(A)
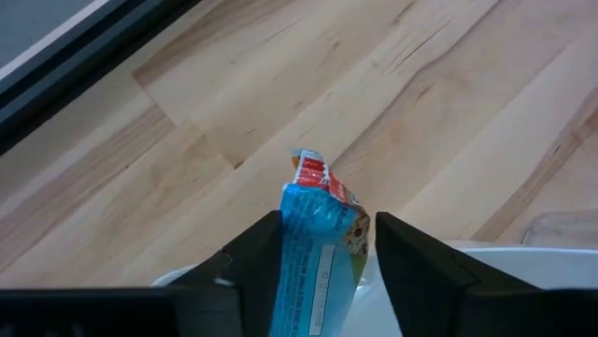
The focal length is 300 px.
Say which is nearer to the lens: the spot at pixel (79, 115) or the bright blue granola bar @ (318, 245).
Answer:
The bright blue granola bar @ (318, 245)
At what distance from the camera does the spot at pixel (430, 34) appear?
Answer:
20.3 cm
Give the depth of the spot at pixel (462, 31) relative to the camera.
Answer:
20.5 cm
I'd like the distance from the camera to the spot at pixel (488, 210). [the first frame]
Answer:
19.5 cm
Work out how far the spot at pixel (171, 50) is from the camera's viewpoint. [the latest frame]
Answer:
18.9 cm
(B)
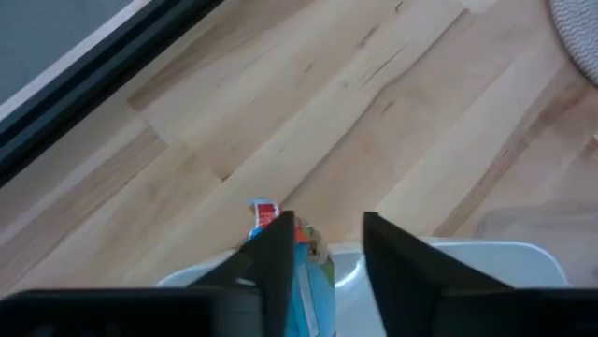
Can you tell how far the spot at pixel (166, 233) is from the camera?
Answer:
20.5 cm
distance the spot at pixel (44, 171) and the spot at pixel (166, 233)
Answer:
9.1 cm
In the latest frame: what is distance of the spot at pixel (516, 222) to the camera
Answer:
22.8 cm
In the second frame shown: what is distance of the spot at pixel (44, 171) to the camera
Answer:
20.1 cm
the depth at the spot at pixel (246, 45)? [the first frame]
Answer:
19.3 cm
